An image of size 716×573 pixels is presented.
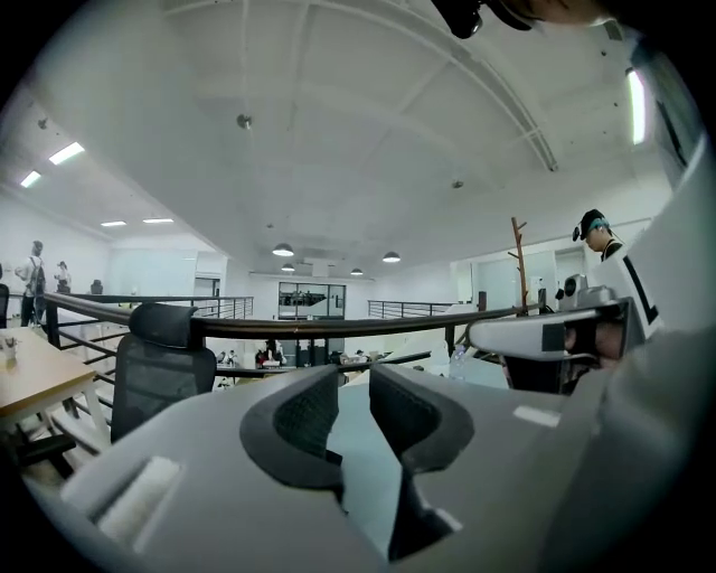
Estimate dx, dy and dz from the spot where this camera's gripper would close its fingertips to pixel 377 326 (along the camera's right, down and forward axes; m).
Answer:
(0.096, 0.150, 0.665)

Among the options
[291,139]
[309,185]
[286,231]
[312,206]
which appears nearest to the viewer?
[291,139]

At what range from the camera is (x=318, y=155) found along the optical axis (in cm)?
249.2

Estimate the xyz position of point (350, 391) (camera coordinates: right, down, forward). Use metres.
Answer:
(-0.019, 0.432, 0.606)

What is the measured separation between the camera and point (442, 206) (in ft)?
11.701

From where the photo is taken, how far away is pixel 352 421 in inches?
16.82

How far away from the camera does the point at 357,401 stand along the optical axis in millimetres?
533

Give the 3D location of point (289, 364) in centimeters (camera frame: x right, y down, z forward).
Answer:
(-348.3, 428.3, 805.1)

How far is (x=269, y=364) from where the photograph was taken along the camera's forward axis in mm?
7391

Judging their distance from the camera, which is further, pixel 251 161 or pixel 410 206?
pixel 410 206

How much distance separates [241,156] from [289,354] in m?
8.507

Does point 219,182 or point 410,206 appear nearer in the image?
point 219,182

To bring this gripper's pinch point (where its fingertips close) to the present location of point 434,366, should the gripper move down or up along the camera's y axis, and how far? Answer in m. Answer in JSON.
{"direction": "down", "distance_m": 0.257}

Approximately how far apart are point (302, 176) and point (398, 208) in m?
2.363

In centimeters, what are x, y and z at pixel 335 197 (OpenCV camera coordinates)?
(-47.4, -200.7, 368.2)

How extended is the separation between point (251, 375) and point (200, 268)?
16.893 feet

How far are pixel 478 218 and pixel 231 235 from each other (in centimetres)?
601.5

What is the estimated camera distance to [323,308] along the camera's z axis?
22.474 ft

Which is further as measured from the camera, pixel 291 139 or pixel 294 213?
pixel 294 213

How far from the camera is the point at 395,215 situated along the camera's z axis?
4252 mm

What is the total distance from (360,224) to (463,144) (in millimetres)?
3292

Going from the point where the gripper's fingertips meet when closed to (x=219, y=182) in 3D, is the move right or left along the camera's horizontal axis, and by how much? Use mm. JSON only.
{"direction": "left", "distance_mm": 2530}

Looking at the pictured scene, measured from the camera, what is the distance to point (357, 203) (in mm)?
3872

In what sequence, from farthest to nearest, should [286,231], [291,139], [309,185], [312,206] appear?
[286,231] → [312,206] → [309,185] → [291,139]

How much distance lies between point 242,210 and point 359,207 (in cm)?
308.7

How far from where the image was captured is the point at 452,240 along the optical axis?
4023mm

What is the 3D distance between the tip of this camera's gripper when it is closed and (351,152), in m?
3.259
